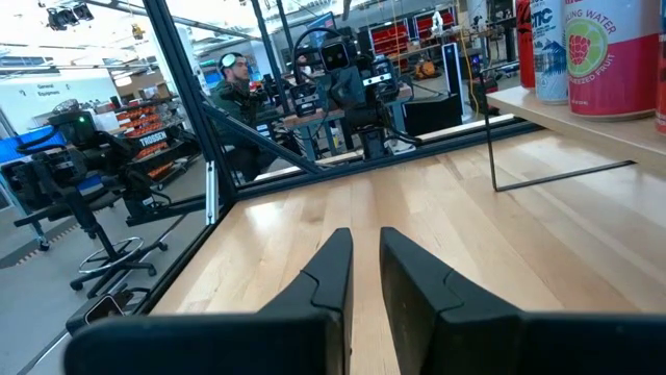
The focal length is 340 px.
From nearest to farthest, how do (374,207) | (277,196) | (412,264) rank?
(412,264)
(374,207)
(277,196)

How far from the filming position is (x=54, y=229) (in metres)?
3.88

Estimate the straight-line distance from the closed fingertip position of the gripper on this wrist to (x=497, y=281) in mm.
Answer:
280

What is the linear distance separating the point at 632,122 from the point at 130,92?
498.0 centimetres

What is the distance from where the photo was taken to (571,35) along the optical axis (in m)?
0.26

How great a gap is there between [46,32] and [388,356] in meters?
5.12

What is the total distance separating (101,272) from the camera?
2425 millimetres

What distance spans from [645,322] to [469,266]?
1.166 ft

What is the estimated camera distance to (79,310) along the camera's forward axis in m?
0.38

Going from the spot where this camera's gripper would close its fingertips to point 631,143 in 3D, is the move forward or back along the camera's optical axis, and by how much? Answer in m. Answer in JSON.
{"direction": "forward", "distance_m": 0.104}

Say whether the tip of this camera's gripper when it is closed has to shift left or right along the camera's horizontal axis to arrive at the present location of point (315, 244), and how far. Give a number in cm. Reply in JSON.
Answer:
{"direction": "left", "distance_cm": 3.6}

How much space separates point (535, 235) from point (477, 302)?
1.249 feet

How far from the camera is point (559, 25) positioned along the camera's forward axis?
30.0 cm

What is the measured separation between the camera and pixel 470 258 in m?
0.38

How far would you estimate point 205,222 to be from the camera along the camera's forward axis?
27.57 inches

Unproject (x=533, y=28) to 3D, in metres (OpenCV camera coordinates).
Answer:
(0.193, -0.153, 0.323)

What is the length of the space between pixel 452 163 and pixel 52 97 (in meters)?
4.78

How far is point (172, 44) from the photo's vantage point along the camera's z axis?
666mm

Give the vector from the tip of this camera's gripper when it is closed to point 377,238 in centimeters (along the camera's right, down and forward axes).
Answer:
(5.1, 5.0, 36.1)

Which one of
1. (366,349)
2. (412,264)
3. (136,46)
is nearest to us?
(412,264)

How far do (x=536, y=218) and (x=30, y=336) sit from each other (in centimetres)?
270.3

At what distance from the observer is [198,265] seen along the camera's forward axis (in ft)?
1.78

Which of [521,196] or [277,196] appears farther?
[277,196]

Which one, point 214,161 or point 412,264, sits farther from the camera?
point 214,161

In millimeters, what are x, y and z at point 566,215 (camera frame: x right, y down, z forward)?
(279, 32, 402)

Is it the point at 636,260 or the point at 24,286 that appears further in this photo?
the point at 24,286

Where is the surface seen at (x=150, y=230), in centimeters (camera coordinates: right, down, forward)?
(-167.7, 38.9, 310.6)
